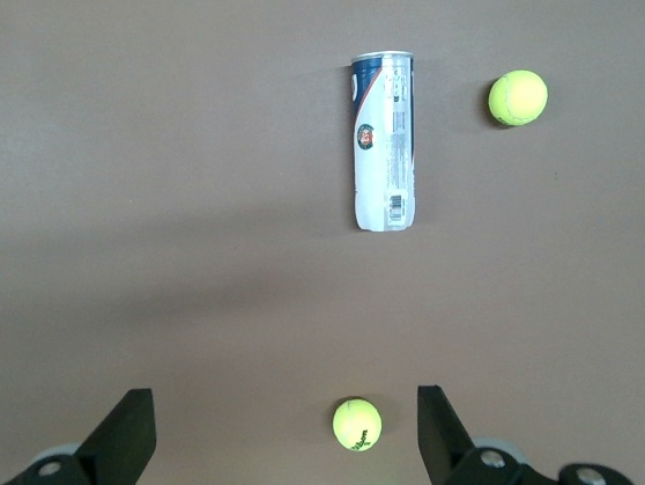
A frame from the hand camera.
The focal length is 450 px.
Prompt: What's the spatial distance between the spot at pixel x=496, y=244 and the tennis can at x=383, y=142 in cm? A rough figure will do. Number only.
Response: 23

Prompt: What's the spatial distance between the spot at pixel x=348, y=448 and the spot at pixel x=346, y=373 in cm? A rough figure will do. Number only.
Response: 10

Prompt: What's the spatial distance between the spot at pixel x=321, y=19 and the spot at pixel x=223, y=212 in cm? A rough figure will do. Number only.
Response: 28

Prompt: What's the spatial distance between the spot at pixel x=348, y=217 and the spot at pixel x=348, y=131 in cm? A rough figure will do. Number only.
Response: 11

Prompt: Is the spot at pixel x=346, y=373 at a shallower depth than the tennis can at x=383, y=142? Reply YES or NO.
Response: NO

